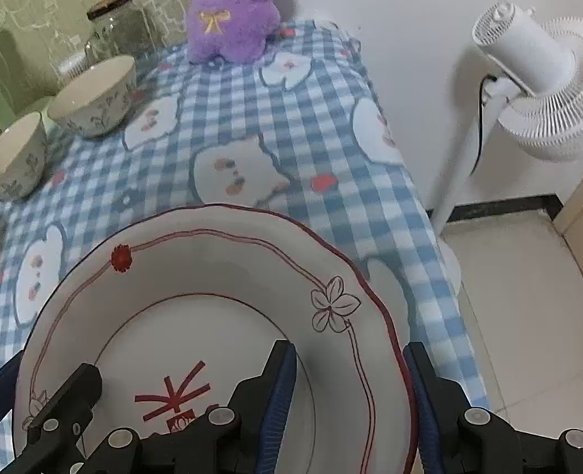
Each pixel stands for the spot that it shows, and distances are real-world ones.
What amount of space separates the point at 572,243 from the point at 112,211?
1.36 m

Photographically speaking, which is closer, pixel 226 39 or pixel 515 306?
pixel 226 39

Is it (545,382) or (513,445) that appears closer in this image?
(513,445)

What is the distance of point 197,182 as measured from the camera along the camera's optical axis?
30.7 cm

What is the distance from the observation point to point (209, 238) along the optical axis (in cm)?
14.7

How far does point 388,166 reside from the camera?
0.29 meters

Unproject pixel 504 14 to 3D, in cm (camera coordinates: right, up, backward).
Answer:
(28.8, 33.7, -34.8)

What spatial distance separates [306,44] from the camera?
439 mm

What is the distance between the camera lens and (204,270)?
0.490ft

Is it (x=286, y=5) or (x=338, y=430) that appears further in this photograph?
(x=286, y=5)

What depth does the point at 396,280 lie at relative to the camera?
0.23m

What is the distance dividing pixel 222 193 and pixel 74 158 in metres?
0.25

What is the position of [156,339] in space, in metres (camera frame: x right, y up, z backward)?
(-0.064, -0.045, -0.145)

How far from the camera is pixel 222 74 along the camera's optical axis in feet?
1.37

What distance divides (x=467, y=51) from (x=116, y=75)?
2.062 feet

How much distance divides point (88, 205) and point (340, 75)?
312 millimetres

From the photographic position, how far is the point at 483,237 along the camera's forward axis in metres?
1.06
